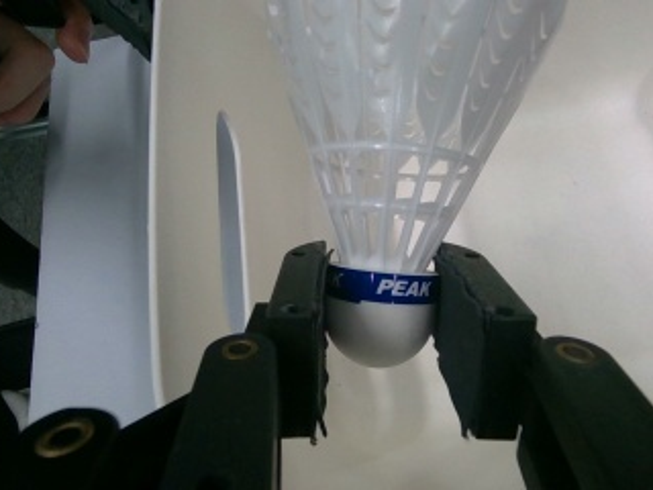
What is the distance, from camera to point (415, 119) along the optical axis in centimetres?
7.8

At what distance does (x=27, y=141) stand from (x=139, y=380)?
1200 mm

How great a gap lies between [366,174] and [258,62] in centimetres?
12.8

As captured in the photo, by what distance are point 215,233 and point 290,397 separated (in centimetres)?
7.1

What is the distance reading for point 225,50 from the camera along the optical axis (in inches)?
6.49

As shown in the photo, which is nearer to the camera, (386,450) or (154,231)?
(154,231)

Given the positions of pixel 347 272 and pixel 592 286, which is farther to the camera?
pixel 592 286

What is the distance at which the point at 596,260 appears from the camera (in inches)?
8.86

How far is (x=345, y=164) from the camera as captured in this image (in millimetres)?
84

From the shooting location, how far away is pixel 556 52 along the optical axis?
0.22 metres

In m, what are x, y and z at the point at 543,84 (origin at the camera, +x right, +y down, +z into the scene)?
(0.120, -0.089, 0.242)

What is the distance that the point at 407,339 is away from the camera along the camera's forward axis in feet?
0.30

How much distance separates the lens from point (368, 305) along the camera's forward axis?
90 mm

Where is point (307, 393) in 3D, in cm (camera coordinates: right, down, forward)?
(-0.3, 2.5, 7.4)

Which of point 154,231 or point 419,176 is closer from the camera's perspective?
point 419,176

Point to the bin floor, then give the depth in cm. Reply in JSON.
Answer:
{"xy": [617, 205], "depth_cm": 23.1}

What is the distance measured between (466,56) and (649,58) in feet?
0.74

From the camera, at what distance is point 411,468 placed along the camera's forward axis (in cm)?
21.3
